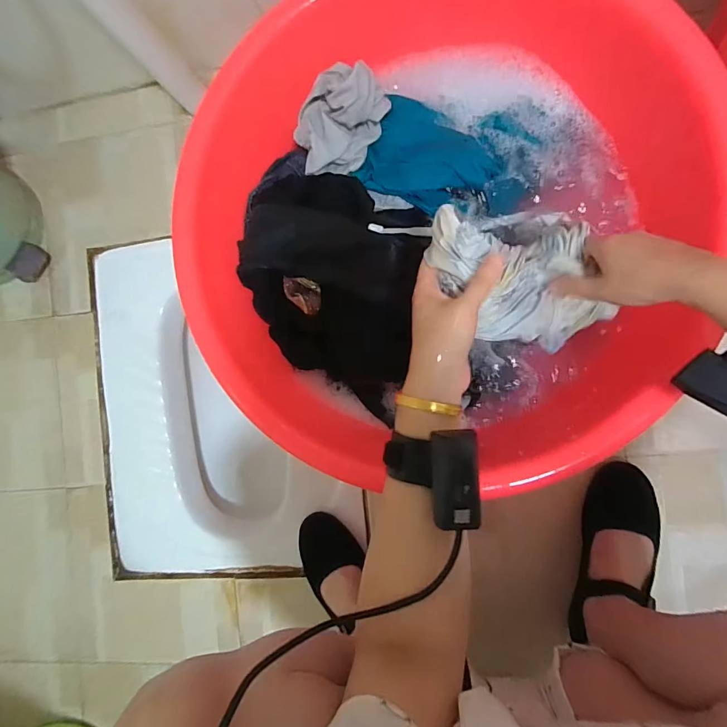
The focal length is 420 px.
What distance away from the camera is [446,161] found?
521mm

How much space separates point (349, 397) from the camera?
56.8 centimetres

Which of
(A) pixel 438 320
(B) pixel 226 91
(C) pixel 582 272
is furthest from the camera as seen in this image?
(B) pixel 226 91

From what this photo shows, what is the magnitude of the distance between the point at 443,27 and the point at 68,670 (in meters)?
1.16

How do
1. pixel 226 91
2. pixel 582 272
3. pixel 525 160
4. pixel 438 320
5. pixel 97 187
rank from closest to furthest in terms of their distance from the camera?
1. pixel 438 320
2. pixel 582 272
3. pixel 226 91
4. pixel 525 160
5. pixel 97 187

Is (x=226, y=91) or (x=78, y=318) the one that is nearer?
(x=226, y=91)

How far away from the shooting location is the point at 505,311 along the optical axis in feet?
1.29

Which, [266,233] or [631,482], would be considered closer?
[266,233]

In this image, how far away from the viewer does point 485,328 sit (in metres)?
0.40

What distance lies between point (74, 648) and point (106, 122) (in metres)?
0.90

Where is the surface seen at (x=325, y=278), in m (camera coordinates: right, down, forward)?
(-0.046, -0.102, 0.499)

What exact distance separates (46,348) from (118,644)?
54.9 cm

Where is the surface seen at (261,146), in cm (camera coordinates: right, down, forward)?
(-13.6, -28.7, 55.1)

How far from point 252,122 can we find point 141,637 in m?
0.89

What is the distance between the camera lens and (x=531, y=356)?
546 mm

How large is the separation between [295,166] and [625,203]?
424mm

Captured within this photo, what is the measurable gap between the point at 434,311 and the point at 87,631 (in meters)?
0.84

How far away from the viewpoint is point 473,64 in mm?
557

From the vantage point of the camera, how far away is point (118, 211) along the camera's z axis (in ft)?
2.40

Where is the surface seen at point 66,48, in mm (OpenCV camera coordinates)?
(-438, -465, 615)

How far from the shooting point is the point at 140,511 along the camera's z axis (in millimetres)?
745

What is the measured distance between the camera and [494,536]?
0.62 metres

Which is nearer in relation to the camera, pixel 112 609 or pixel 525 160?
pixel 525 160
